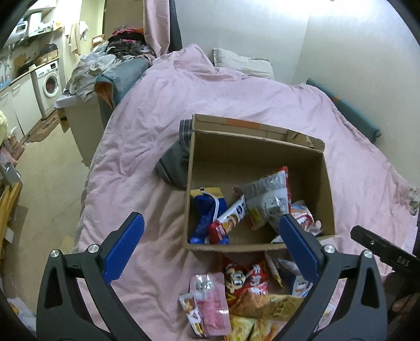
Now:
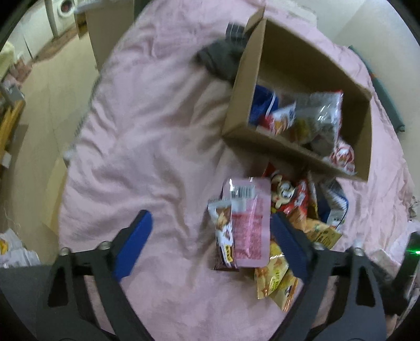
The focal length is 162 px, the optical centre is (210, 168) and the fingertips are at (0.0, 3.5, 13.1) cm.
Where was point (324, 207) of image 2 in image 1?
[289, 275]
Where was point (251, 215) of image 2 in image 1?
[212, 301]
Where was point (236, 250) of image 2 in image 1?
[206, 324]
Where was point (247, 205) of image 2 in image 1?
[207, 294]
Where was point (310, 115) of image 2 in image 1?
[258, 204]
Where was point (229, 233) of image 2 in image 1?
[196, 315]
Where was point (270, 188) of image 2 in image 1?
[224, 280]
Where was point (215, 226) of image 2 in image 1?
[185, 311]
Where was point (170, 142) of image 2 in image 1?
[145, 256]
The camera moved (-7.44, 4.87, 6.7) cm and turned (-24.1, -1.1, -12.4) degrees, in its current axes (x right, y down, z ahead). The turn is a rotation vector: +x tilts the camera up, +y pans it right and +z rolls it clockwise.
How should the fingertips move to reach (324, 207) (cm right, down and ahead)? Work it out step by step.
Same point in image 1: (289, 275)
Lens distortion: too large to triangulate
Estimated depth ≈ 20.6 cm
Right of the camera ≈ 18.0 cm
Down from the camera ≈ 6.2 cm
Offset = (right, down, depth) − fingertips = (18.0, 6.2, 20.6) − (0.0, 3.5, 13.1) = (18.0, 2.7, 7.5) cm
If I closed now, would that point be between the fingertips? no
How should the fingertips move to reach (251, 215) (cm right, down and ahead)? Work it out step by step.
Same point in image 1: (212, 301)
Lens distortion: too large to triangulate
Estimated depth ≈ 17.9 cm
Right of the camera ≈ 4.7 cm
Down from the camera ≈ 5.5 cm
Offset = (right, down, depth) − fingertips = (4.7, 5.5, 17.9) − (0.0, 3.5, 13.1) = (4.7, 2.0, 4.8) cm
If I closed now, would that point be between the fingertips? no
